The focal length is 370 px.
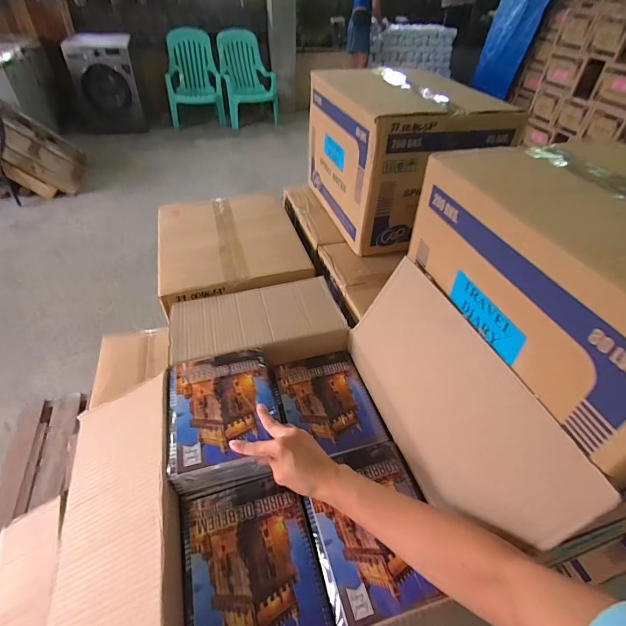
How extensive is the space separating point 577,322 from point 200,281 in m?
0.700

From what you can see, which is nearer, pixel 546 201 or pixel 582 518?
pixel 582 518

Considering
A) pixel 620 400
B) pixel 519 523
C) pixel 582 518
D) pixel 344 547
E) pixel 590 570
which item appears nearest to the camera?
pixel 620 400

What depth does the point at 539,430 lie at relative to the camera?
1.290 ft

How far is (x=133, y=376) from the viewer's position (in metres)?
1.486

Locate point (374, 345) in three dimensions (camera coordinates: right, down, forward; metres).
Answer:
(0.104, 0.055, 0.621)

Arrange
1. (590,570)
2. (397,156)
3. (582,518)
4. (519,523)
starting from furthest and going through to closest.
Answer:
1. (590,570)
2. (397,156)
3. (519,523)
4. (582,518)

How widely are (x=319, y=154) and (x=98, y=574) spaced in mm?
1004

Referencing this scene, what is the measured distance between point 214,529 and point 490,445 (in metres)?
0.372

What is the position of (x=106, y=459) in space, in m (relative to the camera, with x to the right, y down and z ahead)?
(-0.312, 0.221, 0.553)

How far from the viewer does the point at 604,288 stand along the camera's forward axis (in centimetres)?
30.4

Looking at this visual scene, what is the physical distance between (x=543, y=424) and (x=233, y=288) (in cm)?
61.9

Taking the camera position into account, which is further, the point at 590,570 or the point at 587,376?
the point at 590,570

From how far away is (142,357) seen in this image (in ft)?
4.964

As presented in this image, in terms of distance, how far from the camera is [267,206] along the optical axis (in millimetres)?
1070

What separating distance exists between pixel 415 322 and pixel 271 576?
0.388 meters

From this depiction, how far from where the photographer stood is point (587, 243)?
0.460 meters

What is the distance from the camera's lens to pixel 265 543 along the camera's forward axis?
475 mm

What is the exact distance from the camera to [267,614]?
0.421 metres

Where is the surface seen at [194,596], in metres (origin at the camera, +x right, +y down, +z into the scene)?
(-0.142, 0.339, 0.436)

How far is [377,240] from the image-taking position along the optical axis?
33.81 inches

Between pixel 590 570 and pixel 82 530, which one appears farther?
pixel 590 570

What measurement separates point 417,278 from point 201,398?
1.270ft
